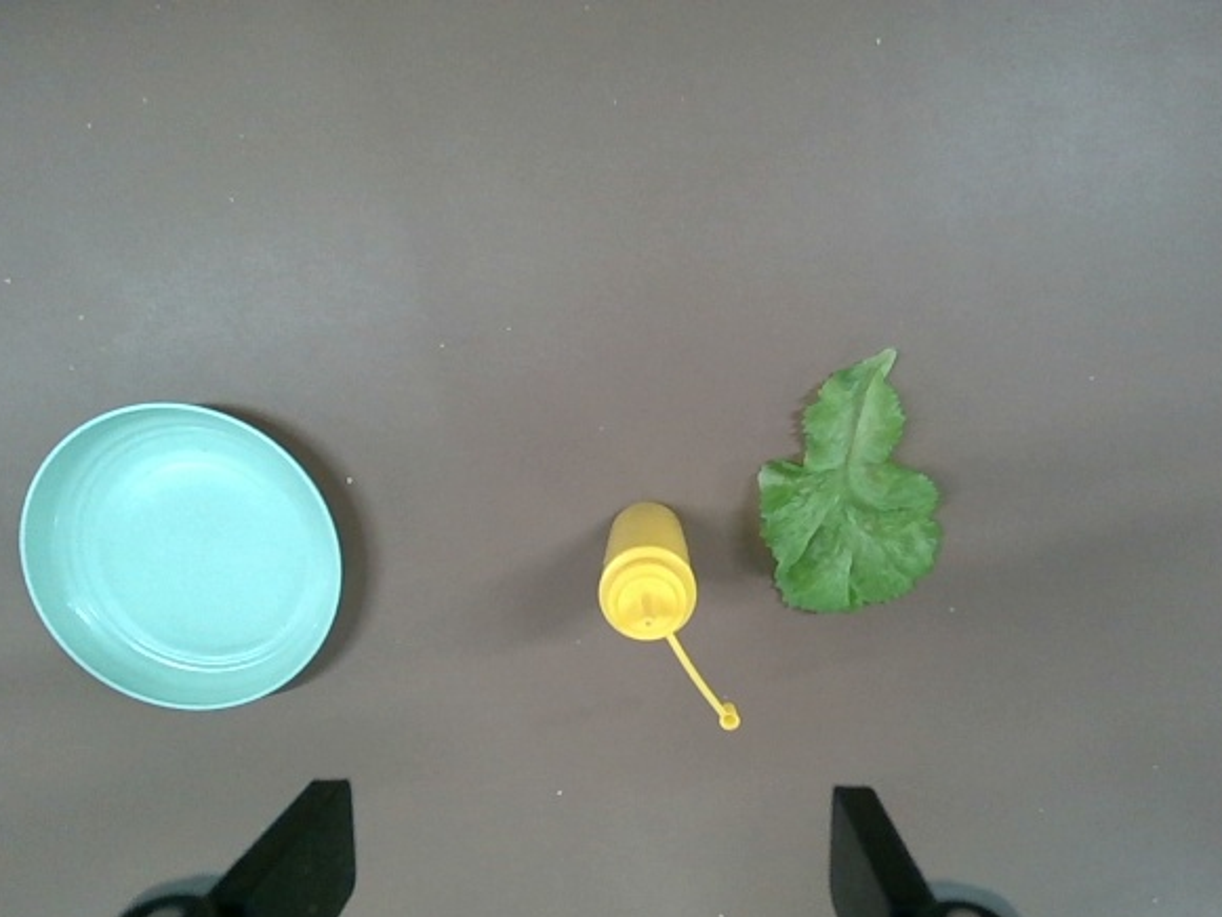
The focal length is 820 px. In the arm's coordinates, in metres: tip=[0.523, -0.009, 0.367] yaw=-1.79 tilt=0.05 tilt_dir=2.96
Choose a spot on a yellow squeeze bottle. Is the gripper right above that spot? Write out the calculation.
Yellow squeeze bottle: pixel (650, 589)
Going straight down, the gripper lands at: (625, 546)
Gap right in the picture ~ 0.012 m
Gap up in the picture ~ -0.015 m
Picture right, in the arm's axes = (cos(yaw), sin(yaw)) = (cos(-1.79), sin(-1.79)) = (-0.217, -0.976)
Picture up, in the arm's axes = (-sin(yaw), cos(yaw)) = (0.976, -0.217)
Move = gap right * picture right + gap up * picture up = 0.012 * (-0.217, -0.976) + (-0.015) * (0.976, -0.217) = (-0.017, -0.008) m
New position = tip + move = (0.523, -0.009) + (-0.017, -0.008) = (0.506, -0.017) m
Distance to move = sqrt((-0.017)**2 + (-0.008)**2) = 0.019 m
Lined up (within 0.02 m)? 0.019 < 0.02, so yes
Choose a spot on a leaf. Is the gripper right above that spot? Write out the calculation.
Leaf: pixel (850, 531)
Going straight down, the gripper lands at: (625, 546)
Gap right in the picture ~ 0.142 m
Gap up in the picture ~ -0.016 m
Picture right, in the arm's axes = (cos(yaw), sin(yaw)) = (cos(-1.79), sin(-1.79)) = (-0.217, -0.976)
Picture up, in the arm's axes = (-sin(yaw), cos(yaw)) = (0.976, -0.217)
Move = gap right * picture right + gap up * picture up = 0.142 * (-0.217, -0.976) + (-0.016) * (0.976, -0.217) = (-0.046, -0.135) m
New position = tip + move = (0.523, -0.009) + (-0.046, -0.135) = (0.477, -0.144) m
Distance to move = sqrt((-0.046)**2 + (-0.135)**2) = 0.143 m
Lined up (within 0.02 m)? 0.143 >= 0.02, so no
